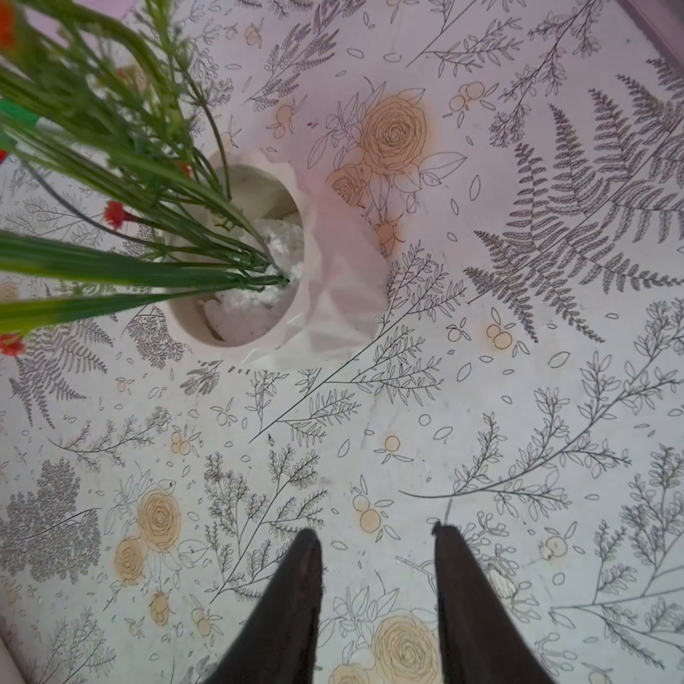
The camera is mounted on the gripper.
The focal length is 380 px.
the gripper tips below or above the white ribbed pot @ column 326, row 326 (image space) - below
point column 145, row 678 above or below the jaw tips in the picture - below
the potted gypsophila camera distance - 16.6 cm
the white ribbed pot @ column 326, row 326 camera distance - 16.4 cm
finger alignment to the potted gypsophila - 5.0 cm to the left; 4.0 cm up
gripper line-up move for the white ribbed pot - 2.2 cm to the left; 1.8 cm up
